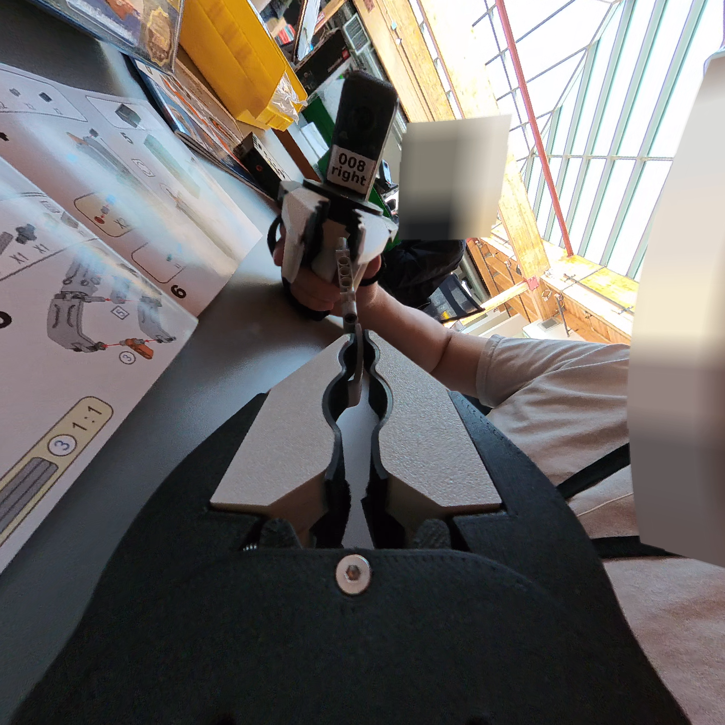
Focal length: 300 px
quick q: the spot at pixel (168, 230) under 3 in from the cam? no
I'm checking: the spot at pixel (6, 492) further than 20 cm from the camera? no
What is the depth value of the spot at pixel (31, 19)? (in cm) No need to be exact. It's about 17 cm away.
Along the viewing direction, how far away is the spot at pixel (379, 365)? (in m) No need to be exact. Roughly 0.11 m.
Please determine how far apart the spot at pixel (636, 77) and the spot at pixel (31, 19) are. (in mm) 7379 mm
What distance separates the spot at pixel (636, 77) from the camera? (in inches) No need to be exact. The camera is 180 in from the spot at pixel (636, 77).
